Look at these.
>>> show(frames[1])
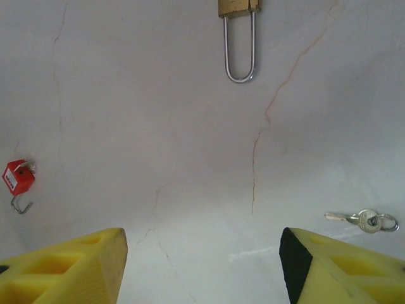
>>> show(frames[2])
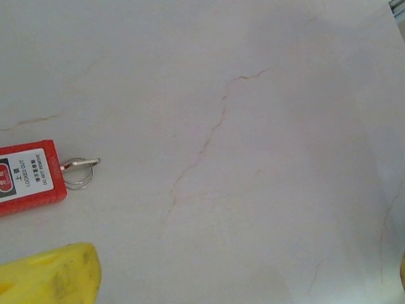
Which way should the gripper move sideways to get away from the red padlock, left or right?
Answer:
right
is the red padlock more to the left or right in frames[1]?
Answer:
left
